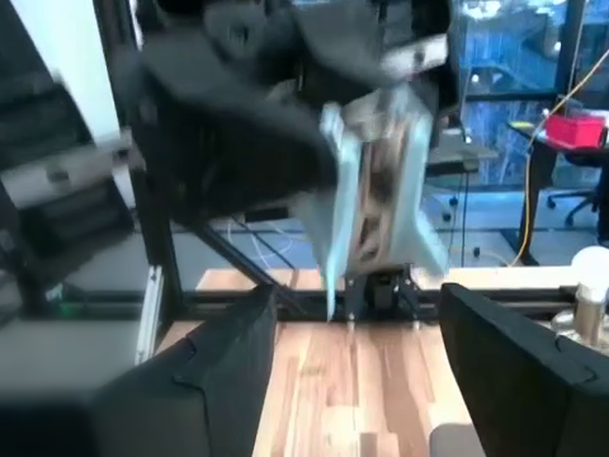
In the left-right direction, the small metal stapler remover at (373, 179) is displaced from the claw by 0.1 cm to the right.
